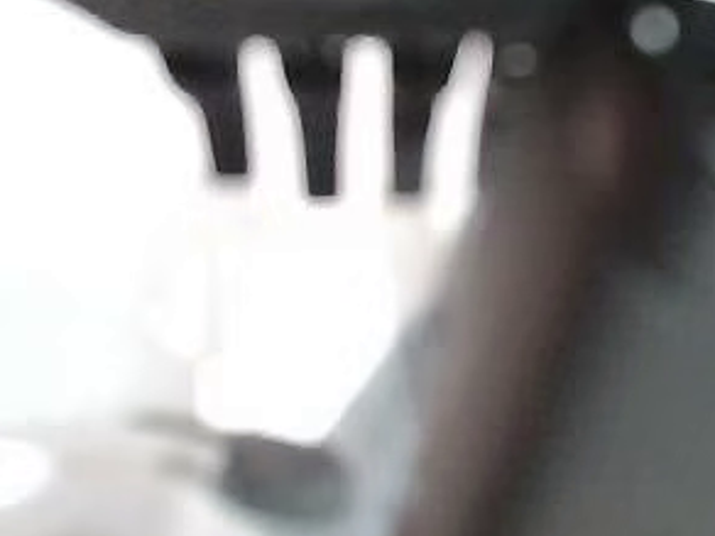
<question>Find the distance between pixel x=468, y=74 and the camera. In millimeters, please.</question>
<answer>121</answer>
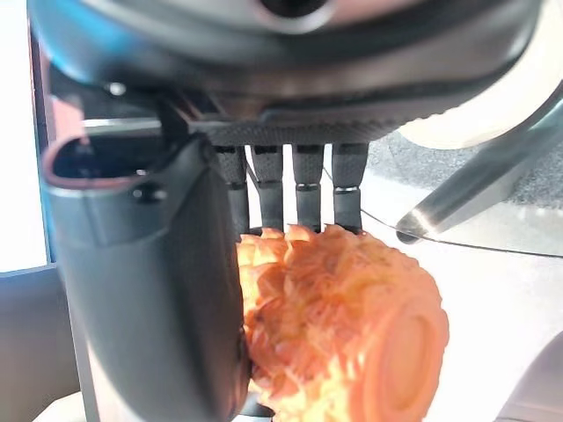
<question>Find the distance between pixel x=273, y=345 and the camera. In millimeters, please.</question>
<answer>79</answer>
